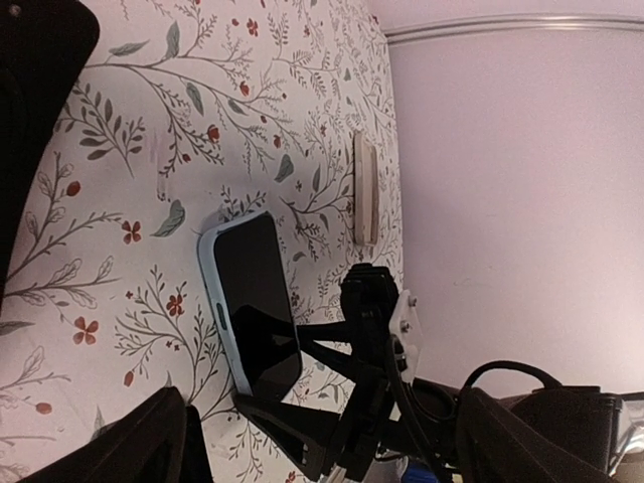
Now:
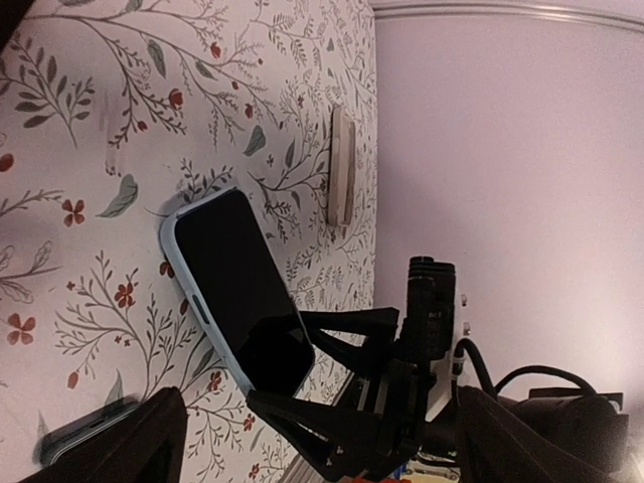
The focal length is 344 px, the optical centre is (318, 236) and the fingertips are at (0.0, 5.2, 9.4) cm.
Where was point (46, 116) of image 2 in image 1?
[106, 150]
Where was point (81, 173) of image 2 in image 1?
[136, 198]
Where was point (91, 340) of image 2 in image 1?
[145, 343]
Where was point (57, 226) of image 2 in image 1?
[118, 244]
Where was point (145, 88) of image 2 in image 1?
[187, 125]
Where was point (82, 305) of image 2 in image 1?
[138, 312]
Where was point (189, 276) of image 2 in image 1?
[219, 286]
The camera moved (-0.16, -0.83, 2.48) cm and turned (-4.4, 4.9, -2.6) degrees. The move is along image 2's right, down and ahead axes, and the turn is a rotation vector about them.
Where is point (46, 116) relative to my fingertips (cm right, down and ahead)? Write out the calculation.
Same point in image 1: (106, 150)
Lens distortion: too large to triangulate
Depth ~ 10.3 cm
Right of the camera ~ -11.0 cm
Down from the camera ~ -4.9 cm
Offset = (right, down, depth) - fingertips = (-11.0, -4.9, 10.3) - (0.0, 5.2, 9.4) = (-11.0, -10.1, 0.9) cm
Would closing now pinch that exact spot? no
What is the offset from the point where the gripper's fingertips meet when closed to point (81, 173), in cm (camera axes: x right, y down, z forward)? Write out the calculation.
Same point in image 1: (136, 198)
Lens distortion: too large to triangulate
Depth ~ 12.3 cm
Right of the camera ~ -10.3 cm
Down from the camera ~ -2.7 cm
Offset = (right, down, depth) - fingertips = (-10.3, -2.7, 12.3) - (0.0, 5.2, 9.4) = (-10.3, -7.9, 2.9) cm
Would closing now pinch that exact spot? no
